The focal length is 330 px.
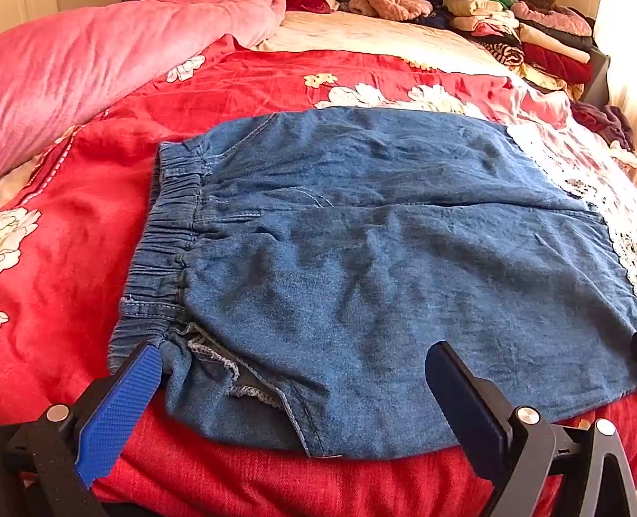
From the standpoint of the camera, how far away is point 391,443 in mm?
133

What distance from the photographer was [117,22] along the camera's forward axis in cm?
34.3

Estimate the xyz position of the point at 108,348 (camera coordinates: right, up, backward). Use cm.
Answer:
(-11.0, -4.8, -14.2)

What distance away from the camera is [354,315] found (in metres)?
0.172

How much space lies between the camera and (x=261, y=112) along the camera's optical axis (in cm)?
33.2

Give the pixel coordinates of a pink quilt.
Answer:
(27, 95)

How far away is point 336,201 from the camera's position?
241mm

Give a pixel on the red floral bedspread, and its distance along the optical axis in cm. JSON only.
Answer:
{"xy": [80, 216], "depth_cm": 21.8}

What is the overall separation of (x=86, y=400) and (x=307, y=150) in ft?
0.826

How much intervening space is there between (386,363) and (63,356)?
0.615 ft

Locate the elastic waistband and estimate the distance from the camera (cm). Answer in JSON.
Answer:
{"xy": [165, 237], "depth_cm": 18.8}

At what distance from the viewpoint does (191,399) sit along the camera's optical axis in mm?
131

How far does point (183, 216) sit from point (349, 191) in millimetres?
126

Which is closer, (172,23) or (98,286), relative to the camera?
(98,286)

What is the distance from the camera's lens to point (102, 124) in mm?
295

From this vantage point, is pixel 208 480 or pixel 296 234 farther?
pixel 296 234

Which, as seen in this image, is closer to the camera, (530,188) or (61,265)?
(61,265)

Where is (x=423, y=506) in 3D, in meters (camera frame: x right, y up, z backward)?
(0.060, -0.132, -0.131)

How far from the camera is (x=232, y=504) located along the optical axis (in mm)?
117

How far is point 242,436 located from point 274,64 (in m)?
0.564
